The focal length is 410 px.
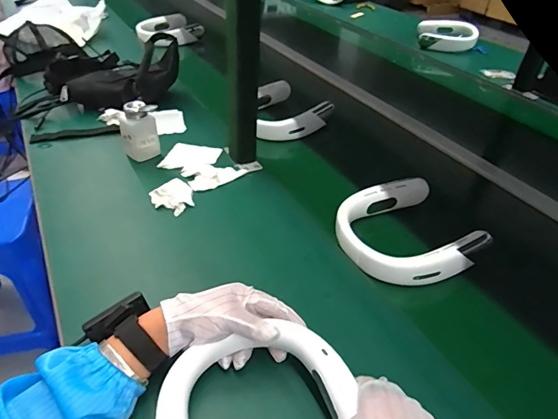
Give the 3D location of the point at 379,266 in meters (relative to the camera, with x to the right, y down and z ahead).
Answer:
(0.141, 0.080, 0.579)

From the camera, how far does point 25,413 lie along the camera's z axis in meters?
0.364

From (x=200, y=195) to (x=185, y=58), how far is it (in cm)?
91.7

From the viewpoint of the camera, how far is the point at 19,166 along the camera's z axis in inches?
44.18

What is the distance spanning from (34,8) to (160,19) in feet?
1.384

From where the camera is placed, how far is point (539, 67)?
1155 mm

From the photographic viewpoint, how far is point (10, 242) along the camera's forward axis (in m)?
1.019

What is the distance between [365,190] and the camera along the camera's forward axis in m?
0.688

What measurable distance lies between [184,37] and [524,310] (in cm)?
142.6

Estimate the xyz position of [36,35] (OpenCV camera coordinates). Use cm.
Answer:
(-65.3, -46.7, 110.7)

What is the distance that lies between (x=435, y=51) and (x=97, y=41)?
46.33 inches

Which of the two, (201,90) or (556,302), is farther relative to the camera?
(201,90)

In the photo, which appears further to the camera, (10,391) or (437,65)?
(437,65)

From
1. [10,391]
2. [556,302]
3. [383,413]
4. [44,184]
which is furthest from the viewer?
[556,302]

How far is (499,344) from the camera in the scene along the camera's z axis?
555mm

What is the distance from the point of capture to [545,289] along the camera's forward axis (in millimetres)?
1258

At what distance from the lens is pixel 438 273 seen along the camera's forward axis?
576 millimetres

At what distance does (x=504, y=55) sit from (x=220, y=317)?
5.006ft

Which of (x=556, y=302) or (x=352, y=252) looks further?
(x=556, y=302)

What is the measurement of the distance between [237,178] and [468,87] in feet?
3.204

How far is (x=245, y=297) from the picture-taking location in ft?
1.495

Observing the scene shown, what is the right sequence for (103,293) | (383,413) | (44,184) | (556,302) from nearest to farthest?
1. (383,413)
2. (103,293)
3. (44,184)
4. (556,302)

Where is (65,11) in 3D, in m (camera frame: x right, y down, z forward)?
(-0.716, -0.663, 1.382)
